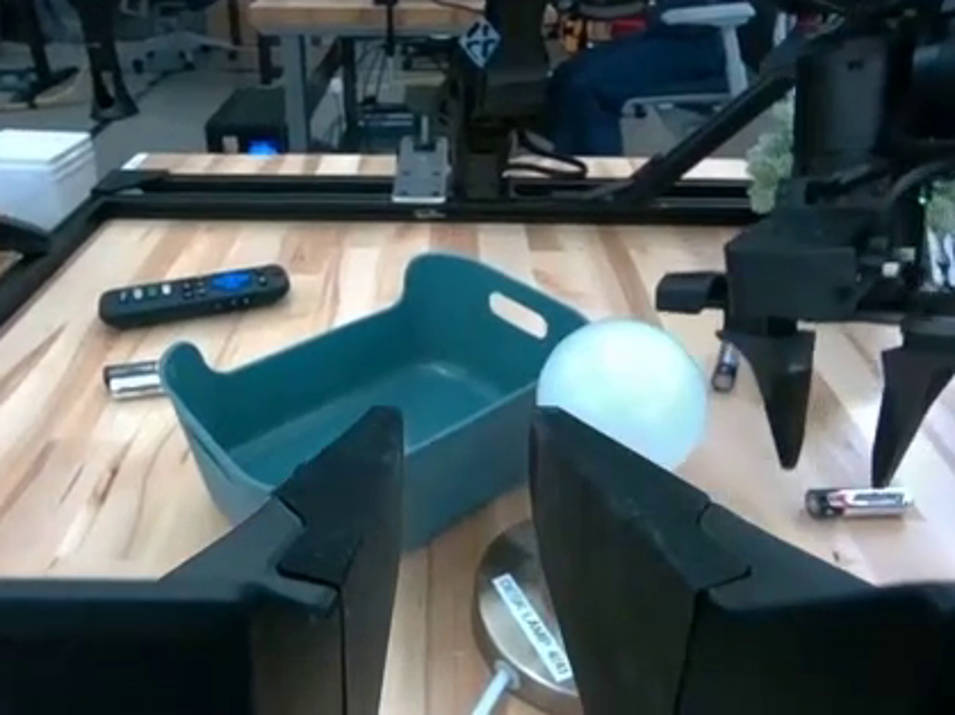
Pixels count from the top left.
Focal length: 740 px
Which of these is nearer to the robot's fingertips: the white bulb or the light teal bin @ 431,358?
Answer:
Nearer: the white bulb
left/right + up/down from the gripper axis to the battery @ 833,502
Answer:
Shift it 20.9 centimeters to the right and 16.3 centimeters down.
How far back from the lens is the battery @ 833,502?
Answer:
Estimated at 37.4 centimeters.
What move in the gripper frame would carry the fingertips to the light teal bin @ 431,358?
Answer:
Measured from the fingertips in the gripper's frame, the light teal bin @ 431,358 lies 0.8 centimeters to the right, 13.7 centimeters down and 34.7 centimeters forward.
